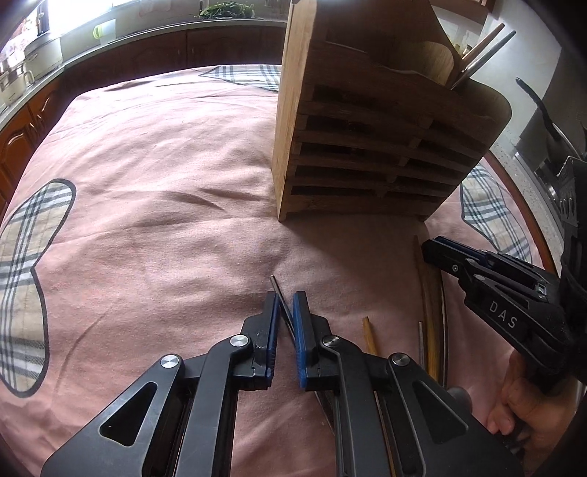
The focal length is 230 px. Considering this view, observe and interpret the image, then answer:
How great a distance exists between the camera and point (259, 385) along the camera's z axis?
6.5cm

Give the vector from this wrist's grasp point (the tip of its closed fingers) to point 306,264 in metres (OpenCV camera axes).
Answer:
(0.015, -0.020, 0.007)

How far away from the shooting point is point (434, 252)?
0.467 feet

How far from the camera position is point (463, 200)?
0.21 meters

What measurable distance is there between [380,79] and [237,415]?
169 millimetres

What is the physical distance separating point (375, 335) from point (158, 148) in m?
0.23

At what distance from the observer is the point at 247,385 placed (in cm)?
6.5

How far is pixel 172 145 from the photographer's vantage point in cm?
17.7

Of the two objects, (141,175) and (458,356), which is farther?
(141,175)

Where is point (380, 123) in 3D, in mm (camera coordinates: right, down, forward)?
(48, -57, 92)

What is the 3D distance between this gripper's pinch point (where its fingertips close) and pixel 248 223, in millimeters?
53

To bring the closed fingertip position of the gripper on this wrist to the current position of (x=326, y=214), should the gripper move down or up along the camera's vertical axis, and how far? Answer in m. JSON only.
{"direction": "up", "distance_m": 0.054}

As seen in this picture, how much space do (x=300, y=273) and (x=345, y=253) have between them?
0.04 m

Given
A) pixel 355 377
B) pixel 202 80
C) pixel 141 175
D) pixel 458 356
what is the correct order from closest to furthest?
pixel 355 377, pixel 458 356, pixel 141 175, pixel 202 80

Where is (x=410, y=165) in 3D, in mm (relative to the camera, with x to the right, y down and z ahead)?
(80, -47, 119)

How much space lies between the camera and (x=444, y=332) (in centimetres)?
12.3

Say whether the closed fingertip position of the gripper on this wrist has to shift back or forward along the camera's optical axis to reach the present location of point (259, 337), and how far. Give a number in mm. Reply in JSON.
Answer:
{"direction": "back", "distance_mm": 48}

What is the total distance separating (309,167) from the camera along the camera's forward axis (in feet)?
0.39

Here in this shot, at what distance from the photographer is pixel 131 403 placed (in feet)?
0.14

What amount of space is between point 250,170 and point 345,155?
0.276 ft

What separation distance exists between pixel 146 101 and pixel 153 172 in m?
0.17

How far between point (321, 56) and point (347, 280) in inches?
4.78

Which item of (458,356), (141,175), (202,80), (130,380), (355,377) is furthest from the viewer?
(202,80)

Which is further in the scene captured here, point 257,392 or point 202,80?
point 202,80

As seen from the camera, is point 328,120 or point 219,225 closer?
point 328,120

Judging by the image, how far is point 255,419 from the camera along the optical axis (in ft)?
0.29

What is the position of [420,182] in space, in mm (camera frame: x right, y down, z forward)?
(97, -41, 135)
